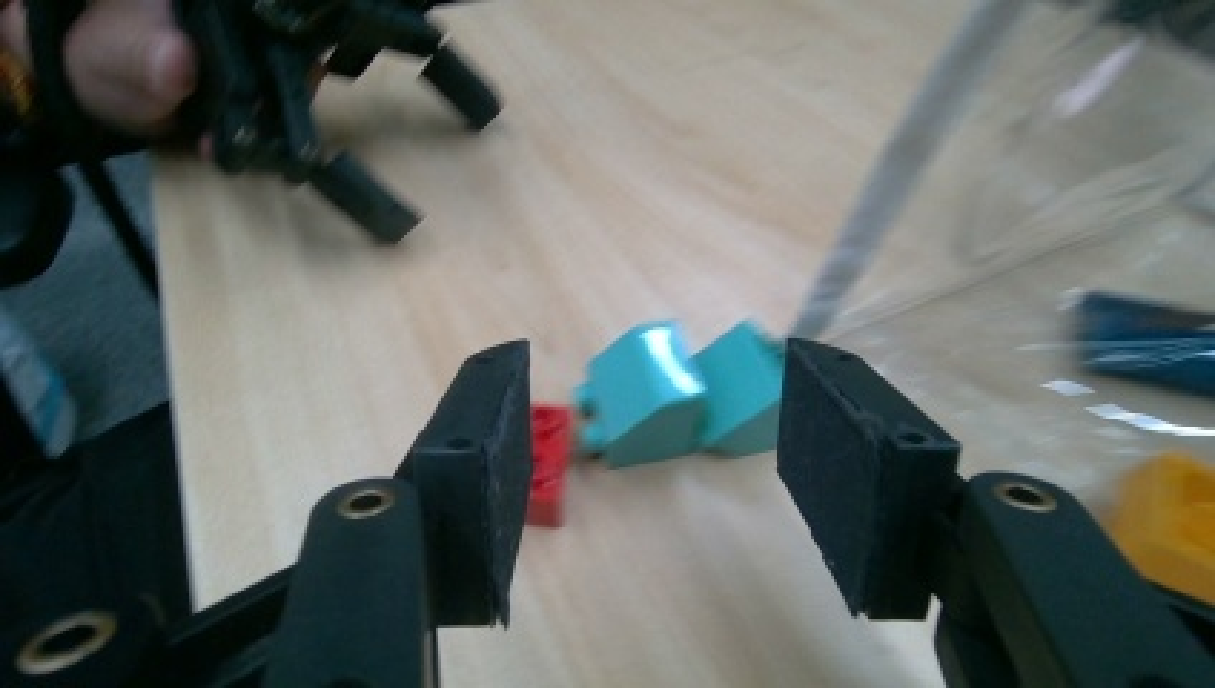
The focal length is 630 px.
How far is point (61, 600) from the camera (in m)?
0.22
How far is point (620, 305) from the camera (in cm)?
24.6
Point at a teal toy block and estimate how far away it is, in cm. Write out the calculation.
Location: (640, 397)
Edge pixels: (636, 329), (644, 460)
Size in the image = √((644 - 636)² + (460 - 329)²) = 131 px
True size ≈ 4.1 cm
Depth = focal length · true size / size in the image = 630 · 4.1 / 131 = 19.7 cm
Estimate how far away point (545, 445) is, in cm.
18.3
